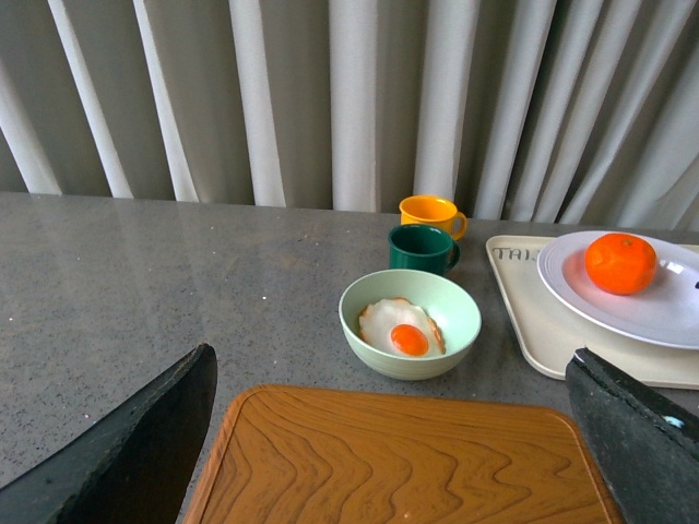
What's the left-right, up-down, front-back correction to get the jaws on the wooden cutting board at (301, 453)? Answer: left: 4.4 centimeters, then down: 21.7 centimeters, then forward: 13.8 centimeters
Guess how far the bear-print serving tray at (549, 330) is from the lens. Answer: 47.2 centimeters
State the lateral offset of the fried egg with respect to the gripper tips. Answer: right: 3.9 centimeters
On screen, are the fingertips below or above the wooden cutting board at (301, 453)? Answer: above
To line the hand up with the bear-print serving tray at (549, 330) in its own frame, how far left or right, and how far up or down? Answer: right: 21.0 centimeters, then down: 22.5 centimeters
